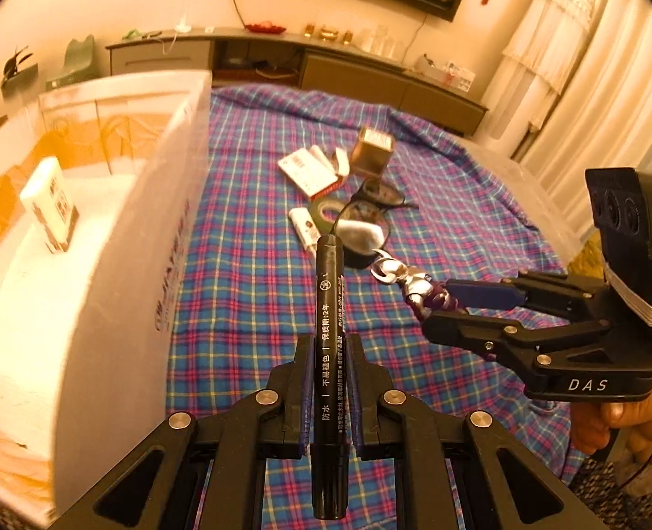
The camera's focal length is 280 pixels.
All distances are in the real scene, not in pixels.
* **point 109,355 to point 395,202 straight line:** 28.8 cm
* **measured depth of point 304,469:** 14.4 cm
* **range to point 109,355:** 8.0 cm
